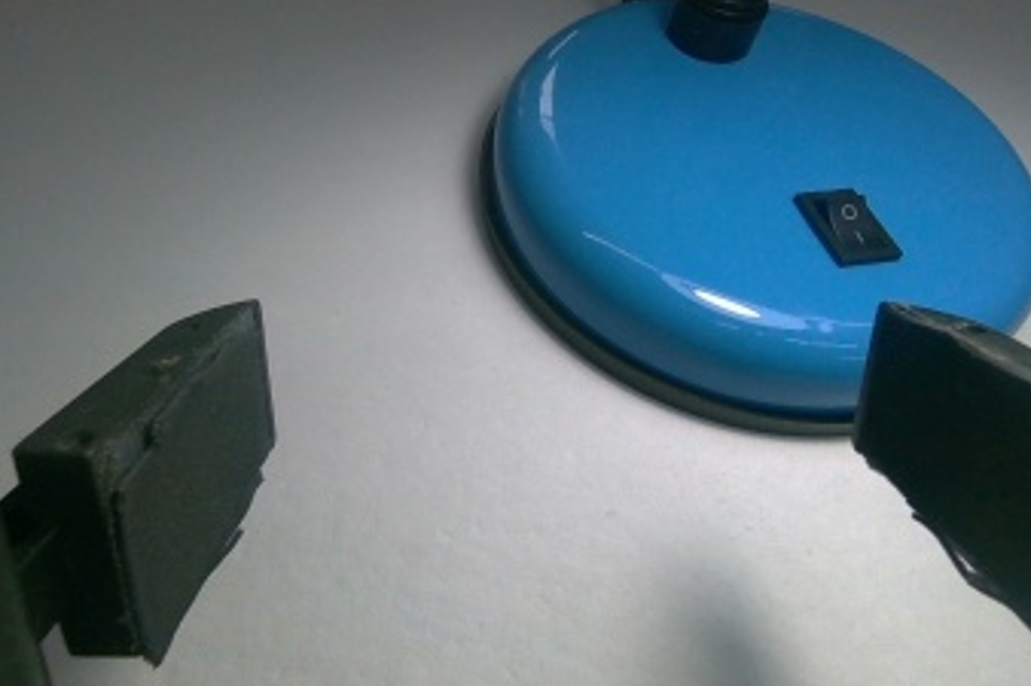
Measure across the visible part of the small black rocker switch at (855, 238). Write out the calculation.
Physical size ~ 2.0 cm
Edge pixels: (823, 193), (874, 265)
Size in pixels = sqrt((874 - 823)**2 + (265 - 193)**2) = 88 px
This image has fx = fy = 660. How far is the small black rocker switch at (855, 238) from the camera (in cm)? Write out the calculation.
Depth = focal length * physical size / size in pixels = 660 * 2.0 / 88 = 15.0 cm
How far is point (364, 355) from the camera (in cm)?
14.3
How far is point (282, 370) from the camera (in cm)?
13.9
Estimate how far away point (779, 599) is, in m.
0.120
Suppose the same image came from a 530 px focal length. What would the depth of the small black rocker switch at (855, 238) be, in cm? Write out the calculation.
Depth = focal length * physical size / size in pixels = 530 * 2.0 / 88 = 12.0 cm
